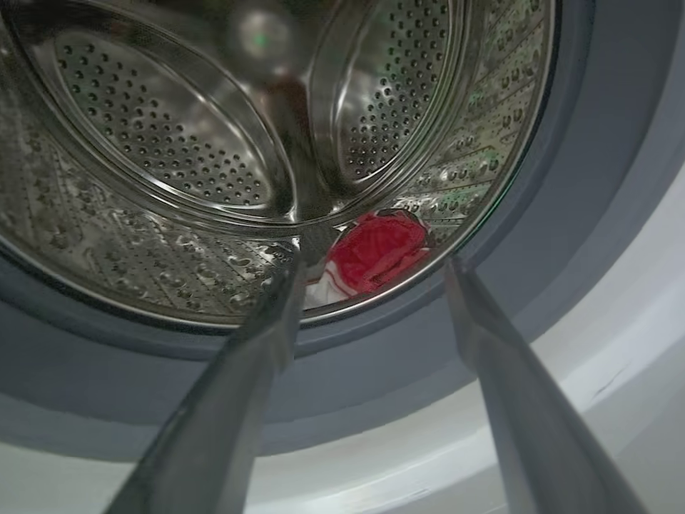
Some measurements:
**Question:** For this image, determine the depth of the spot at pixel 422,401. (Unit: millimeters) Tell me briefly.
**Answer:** From the lens, the spot at pixel 422,401 is about 215 millimeters away.

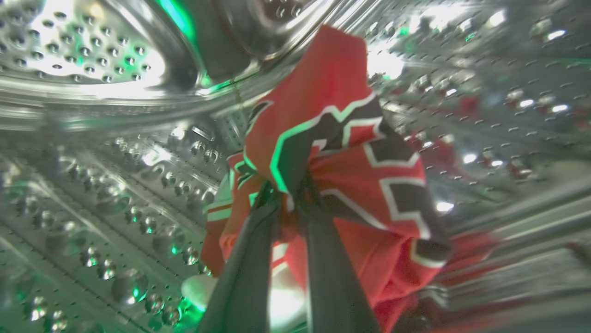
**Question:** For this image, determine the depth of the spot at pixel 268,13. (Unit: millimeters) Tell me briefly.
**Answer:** From the lens, the spot at pixel 268,13 is about 259 millimeters away.

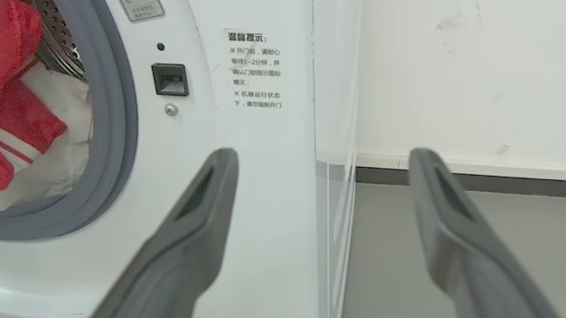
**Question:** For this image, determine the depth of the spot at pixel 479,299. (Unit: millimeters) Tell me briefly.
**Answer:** From the lens, the spot at pixel 479,299 is about 73 millimeters away.

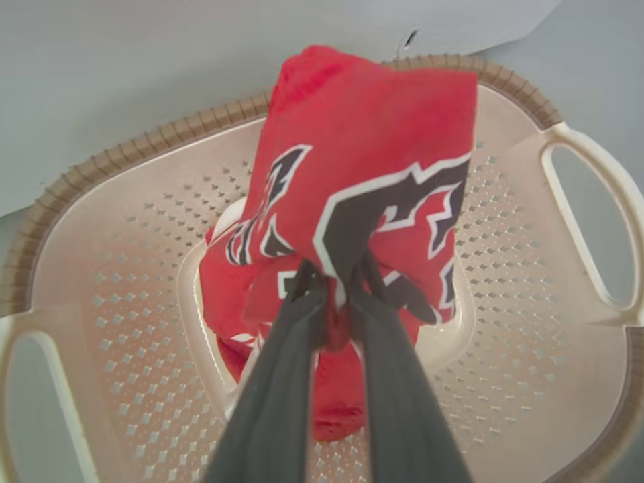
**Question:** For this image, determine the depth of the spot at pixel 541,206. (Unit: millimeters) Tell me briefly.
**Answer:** From the lens, the spot at pixel 541,206 is about 217 millimeters away.

